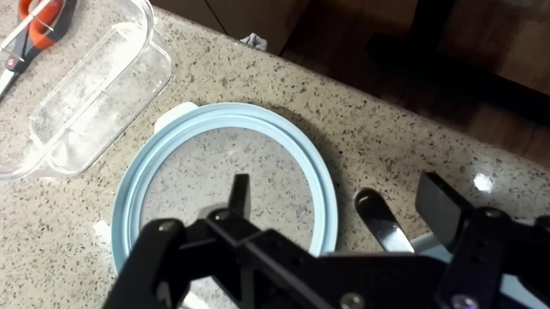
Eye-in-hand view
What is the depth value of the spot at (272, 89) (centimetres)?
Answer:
around 28.0 centimetres
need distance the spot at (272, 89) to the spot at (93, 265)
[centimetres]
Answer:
around 22.1 centimetres
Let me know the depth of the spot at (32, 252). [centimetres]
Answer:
around 29.4 centimetres
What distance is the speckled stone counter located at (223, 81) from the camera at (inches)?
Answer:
around 11.6 inches
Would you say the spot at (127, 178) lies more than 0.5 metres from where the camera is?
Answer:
no
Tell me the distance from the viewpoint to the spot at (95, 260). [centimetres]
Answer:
around 27.7 centimetres
